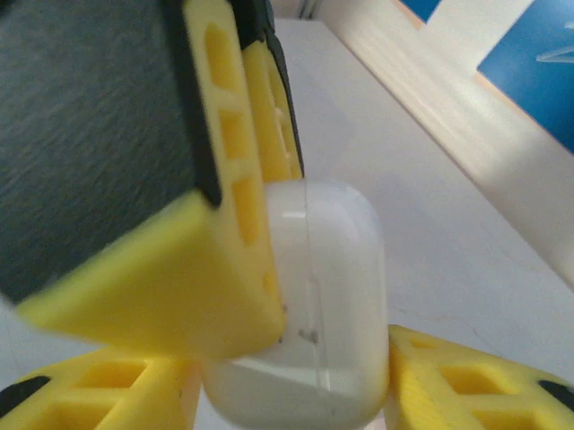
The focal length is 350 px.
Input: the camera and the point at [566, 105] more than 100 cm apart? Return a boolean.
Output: false
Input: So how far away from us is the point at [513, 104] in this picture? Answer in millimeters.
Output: About 543 mm from the camera.
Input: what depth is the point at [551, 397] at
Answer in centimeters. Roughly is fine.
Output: Depth: 6 cm.
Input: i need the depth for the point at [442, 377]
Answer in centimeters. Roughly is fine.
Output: Depth: 7 cm.
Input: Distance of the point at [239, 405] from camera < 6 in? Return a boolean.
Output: true
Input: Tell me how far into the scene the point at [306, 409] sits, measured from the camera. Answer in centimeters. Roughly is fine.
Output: Close to 7 cm.
